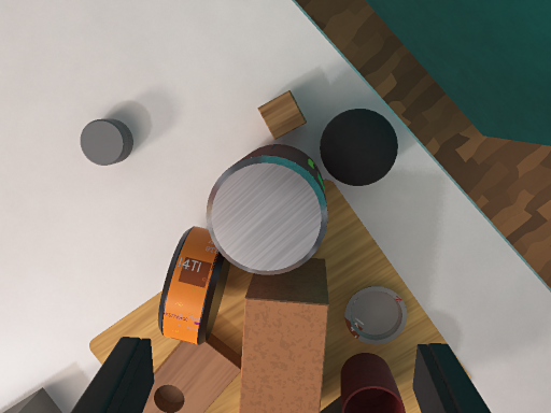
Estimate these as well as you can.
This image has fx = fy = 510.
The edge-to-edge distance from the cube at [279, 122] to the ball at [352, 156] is 0.5 in.
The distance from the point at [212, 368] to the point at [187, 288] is 4.5 in.
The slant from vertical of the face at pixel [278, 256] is 90°.
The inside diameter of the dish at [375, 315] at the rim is 1.7 in.
